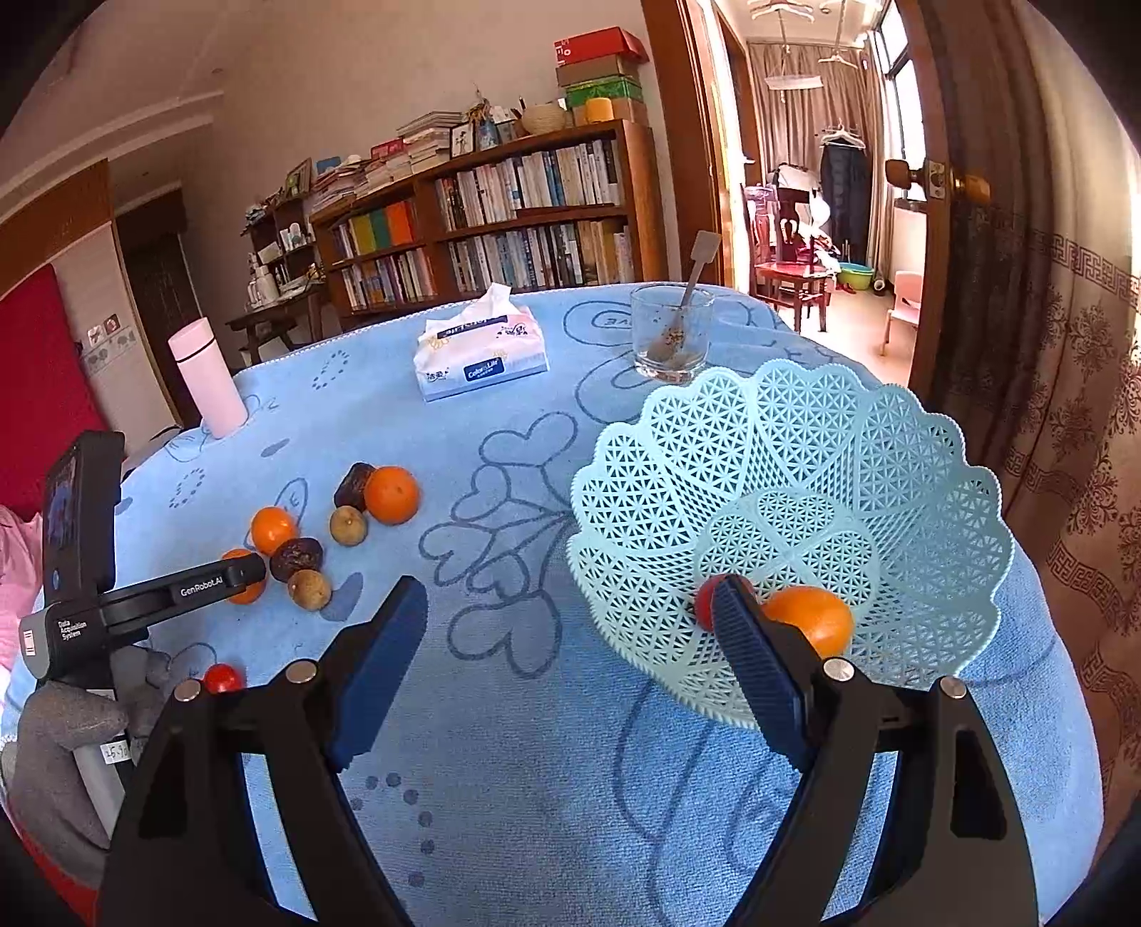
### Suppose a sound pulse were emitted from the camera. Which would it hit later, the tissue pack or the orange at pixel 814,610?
the tissue pack

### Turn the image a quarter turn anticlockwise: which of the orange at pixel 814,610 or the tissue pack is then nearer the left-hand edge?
the tissue pack

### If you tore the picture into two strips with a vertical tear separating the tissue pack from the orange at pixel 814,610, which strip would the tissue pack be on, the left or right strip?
left

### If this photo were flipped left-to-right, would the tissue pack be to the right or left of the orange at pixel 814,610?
right

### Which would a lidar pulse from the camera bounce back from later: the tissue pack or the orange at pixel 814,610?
the tissue pack

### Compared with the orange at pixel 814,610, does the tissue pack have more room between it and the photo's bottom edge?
yes

